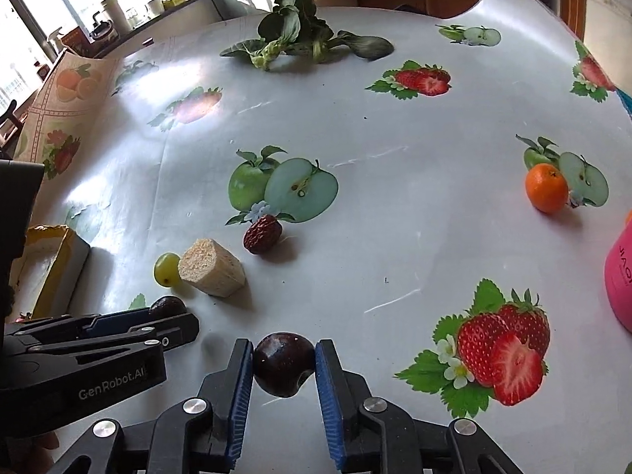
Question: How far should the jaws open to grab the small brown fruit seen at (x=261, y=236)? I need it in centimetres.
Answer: Roughly 2.9 centimetres

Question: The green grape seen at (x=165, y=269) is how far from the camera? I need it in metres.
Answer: Roughly 0.218 metres

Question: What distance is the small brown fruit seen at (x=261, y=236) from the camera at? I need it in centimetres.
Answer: Roughly 20.8 centimetres

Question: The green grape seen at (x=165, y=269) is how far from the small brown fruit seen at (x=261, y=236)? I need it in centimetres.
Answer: Roughly 7.8 centimetres

